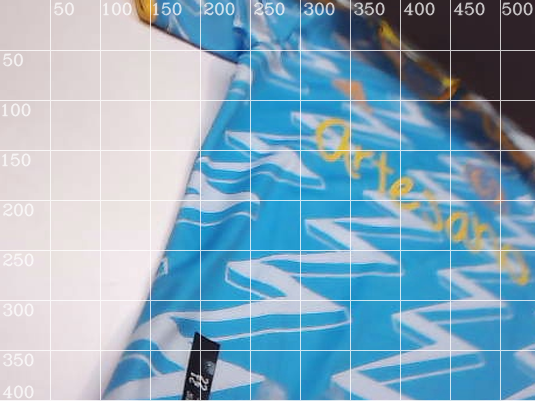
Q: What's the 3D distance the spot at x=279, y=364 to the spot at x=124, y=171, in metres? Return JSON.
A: {"result_m": 0.141}
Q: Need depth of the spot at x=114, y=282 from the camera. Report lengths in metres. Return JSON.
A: {"result_m": 0.260}
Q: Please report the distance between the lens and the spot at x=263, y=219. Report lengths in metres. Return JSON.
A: {"result_m": 0.347}
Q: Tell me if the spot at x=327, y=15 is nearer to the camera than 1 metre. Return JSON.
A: {"result": true}
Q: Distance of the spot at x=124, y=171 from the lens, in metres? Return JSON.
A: {"result_m": 0.311}
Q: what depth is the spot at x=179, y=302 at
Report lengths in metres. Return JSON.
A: {"result_m": 0.266}
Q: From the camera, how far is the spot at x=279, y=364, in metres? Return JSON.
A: {"result_m": 0.285}
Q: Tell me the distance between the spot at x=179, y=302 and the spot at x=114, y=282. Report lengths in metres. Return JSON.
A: {"result_m": 0.033}
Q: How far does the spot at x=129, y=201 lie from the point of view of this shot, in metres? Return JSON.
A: {"result_m": 0.299}
